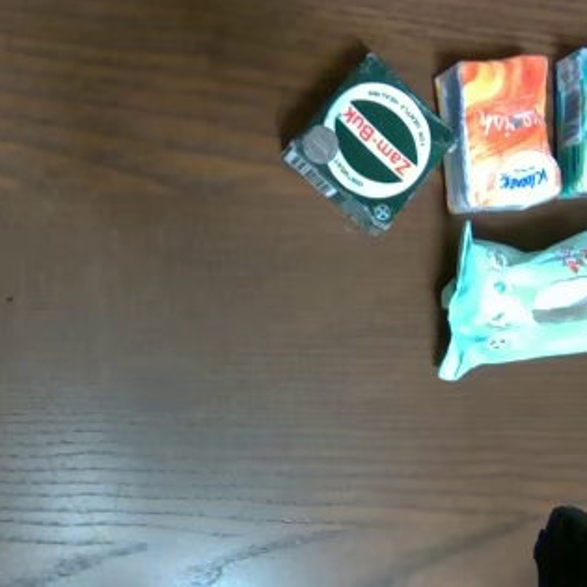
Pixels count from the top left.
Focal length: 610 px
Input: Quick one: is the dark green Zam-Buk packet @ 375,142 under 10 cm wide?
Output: yes
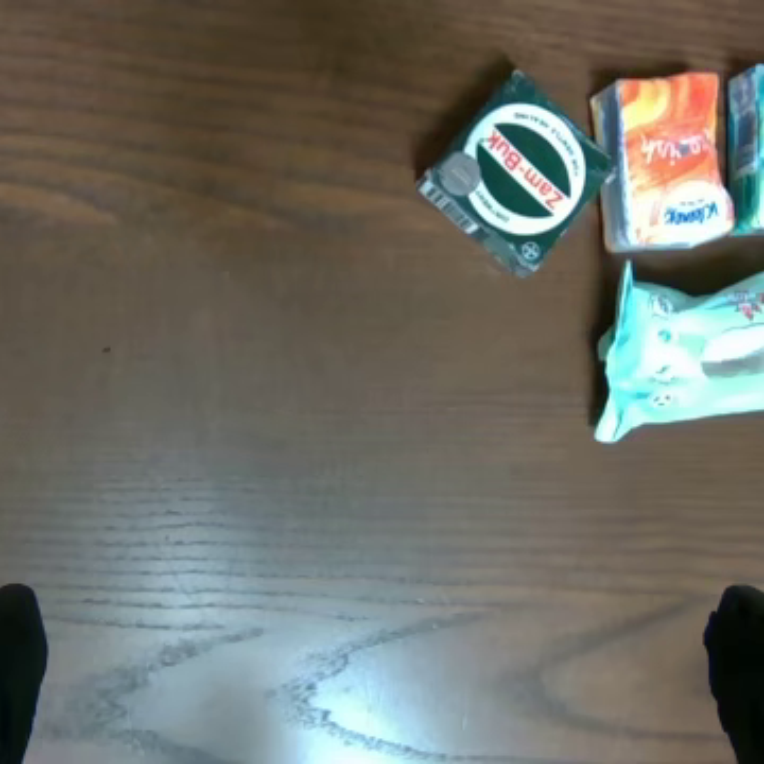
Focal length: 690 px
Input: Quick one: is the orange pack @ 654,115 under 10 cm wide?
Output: yes
